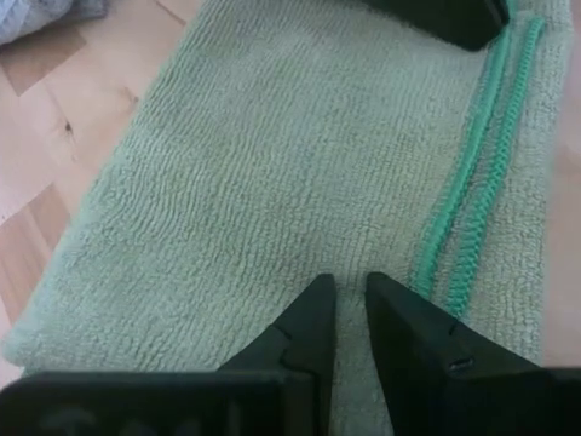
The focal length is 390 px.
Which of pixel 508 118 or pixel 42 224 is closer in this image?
pixel 508 118

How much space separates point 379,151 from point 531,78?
0.189 ft

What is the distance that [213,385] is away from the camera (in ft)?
0.114

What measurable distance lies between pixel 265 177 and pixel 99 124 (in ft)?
0.273

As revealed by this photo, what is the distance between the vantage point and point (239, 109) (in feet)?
0.478

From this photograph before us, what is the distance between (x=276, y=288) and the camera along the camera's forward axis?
0.118 metres

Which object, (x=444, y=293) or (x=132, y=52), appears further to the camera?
(x=132, y=52)

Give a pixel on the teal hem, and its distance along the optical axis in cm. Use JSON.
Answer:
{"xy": [473, 240], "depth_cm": 10.9}

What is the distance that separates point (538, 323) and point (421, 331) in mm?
47

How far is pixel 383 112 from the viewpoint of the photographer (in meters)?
0.139

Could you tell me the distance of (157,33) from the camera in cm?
18.4

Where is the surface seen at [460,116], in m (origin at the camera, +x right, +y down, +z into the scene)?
(0.059, -0.035, 0.132)

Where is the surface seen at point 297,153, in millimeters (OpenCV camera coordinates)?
(2, -22, 136)

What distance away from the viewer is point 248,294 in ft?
0.391

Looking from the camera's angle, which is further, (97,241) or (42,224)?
(42,224)

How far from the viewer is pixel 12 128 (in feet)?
0.597

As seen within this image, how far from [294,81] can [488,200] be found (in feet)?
0.270

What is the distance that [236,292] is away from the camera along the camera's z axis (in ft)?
0.393
